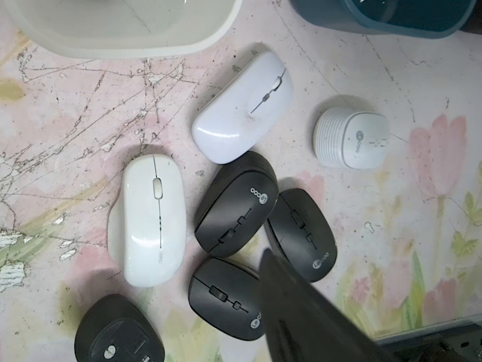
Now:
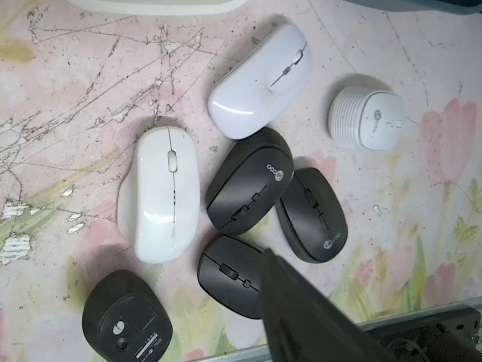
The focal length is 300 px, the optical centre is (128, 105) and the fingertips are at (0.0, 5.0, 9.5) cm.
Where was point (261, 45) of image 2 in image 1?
[241, 73]
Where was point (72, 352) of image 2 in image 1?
out of view
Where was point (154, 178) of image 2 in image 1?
[140, 204]
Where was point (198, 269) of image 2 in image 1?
[188, 292]
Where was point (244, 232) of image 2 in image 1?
[233, 253]
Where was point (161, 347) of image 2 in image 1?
out of view
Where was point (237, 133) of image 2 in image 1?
[222, 158]
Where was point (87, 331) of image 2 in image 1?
[79, 355]
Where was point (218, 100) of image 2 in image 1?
[202, 126]
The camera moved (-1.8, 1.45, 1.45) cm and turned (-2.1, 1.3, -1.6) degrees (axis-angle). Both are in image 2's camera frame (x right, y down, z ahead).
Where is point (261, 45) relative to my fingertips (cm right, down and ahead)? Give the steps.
Match in image 1: (241, 73)
Lens distortion: small
Without the rotation = (241, 73) rotated by (2.1, -1.3, 1.6) degrees = (235, 65)
Parallax in x = 235 − 261 = -26 px
Pixels from centre = 235 − 128 = 107 px
Depth = (focal length × move right − pixels from centre × move ahead) ÷ parallax = (300 × (-1.8) − 107 × 1.45) ÷ (-26) = (-540 − 155.15) ÷ (-26) = -695.15 ÷ (-26) = 26.7 cm
Right of the camera ≈ 11.9 cm
Down from the camera ≈ -5.0 cm
Offset = (right, down, depth) − fingertips = (11.9, -5.0, 26.7) − (0.0, 5.0, 9.5) = (11.9, -10.0, 17.2) cm
Would closing now pinch that exact spot? no
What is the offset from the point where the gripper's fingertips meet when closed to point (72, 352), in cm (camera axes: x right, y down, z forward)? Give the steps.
Match in image 1: out of view, so can't triangulate
Estimated depth ≈ 26.2 cm
Right of the camera ≈ -4.8 cm
Down from the camera ≈ 20.2 cm
Offset = (right, down, depth) − fingertips = (-4.8, 20.2, 26.2) − (0.0, 5.0, 9.5) = (-4.8, 15.2, 16.7) cm
Would closing now pinch that exact spot? no
